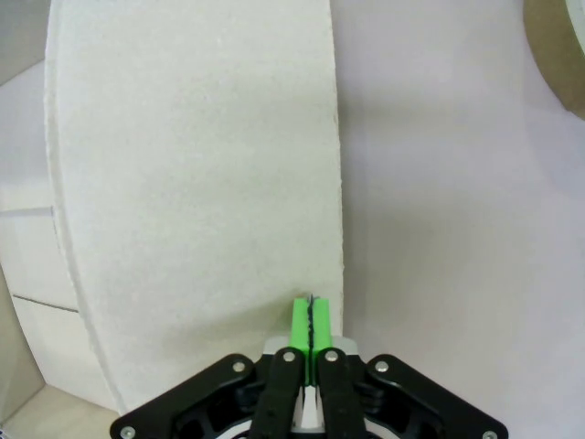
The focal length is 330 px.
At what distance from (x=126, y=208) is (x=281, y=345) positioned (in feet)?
0.252

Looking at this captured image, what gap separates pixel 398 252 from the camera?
0.606ft

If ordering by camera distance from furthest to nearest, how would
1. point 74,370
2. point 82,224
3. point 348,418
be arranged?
point 74,370 > point 82,224 > point 348,418

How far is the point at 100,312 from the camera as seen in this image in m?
0.114

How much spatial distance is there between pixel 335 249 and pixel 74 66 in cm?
13.6

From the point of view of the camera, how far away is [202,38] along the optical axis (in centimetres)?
11.0

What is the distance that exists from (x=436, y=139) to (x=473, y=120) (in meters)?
0.026

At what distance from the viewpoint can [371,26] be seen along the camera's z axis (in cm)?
15.4

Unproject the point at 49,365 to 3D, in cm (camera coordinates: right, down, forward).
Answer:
(-27.6, 15.6, 27.1)

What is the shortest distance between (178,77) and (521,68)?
0.187 m

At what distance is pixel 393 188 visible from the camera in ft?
0.577

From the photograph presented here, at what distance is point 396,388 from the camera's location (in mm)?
86

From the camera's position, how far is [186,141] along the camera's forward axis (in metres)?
0.117

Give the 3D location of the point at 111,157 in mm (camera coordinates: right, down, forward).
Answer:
(-67, -26, 105)

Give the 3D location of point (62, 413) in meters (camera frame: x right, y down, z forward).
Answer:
(-0.253, 0.204, 0.249)

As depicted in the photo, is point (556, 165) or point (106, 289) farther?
point (556, 165)

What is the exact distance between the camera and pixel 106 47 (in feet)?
0.310

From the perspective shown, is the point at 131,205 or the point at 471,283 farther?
the point at 471,283

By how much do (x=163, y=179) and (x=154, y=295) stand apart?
4.7cm

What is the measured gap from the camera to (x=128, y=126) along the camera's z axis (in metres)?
0.106

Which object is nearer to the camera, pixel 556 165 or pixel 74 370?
pixel 556 165

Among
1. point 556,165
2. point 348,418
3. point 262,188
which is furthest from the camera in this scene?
point 556,165

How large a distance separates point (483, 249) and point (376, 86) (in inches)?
4.54
